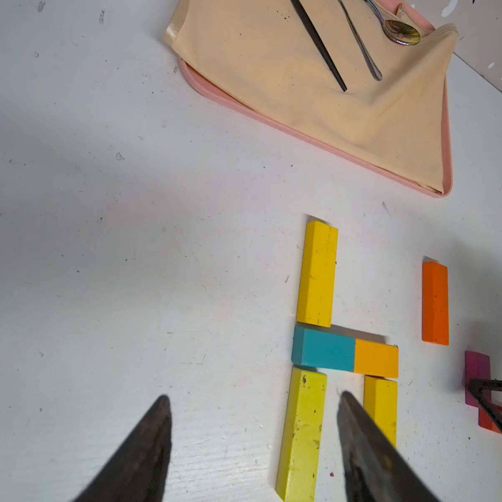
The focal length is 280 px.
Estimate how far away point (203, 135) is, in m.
0.246
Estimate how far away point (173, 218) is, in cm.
22.3
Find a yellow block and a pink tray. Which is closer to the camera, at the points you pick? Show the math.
Yellow block: pixel (297, 475), depth ≈ 21.9 cm
Pink tray: pixel (205, 88), depth ≈ 24.2 cm
Comparison: 21.9 < 24.2
Closer to the camera: yellow block
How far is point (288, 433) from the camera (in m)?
0.229
